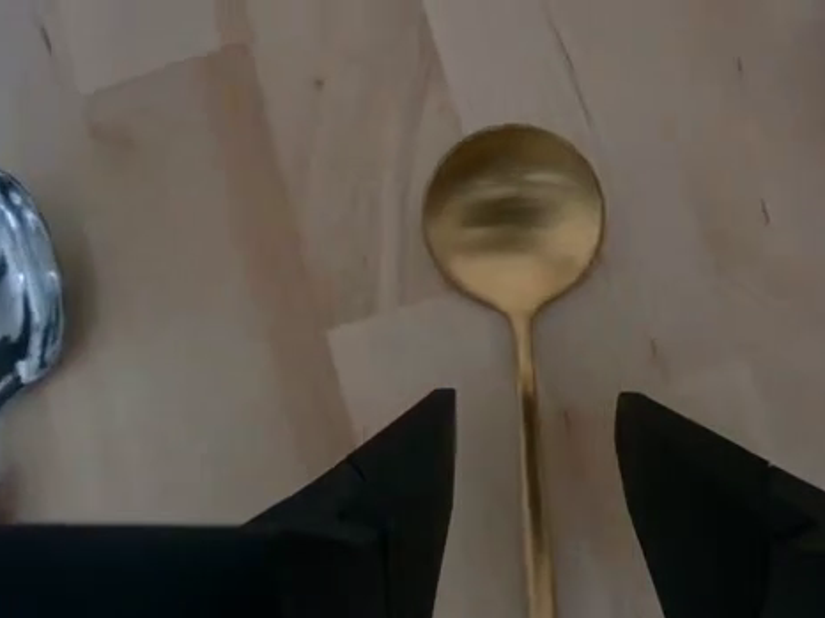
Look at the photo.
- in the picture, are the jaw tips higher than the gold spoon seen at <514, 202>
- No.
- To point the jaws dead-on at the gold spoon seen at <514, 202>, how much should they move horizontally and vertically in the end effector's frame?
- Move the gripper 0.6 centimeters to the left and 3.6 centimeters up.
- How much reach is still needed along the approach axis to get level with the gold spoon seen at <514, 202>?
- Something like 3.8 centimeters.
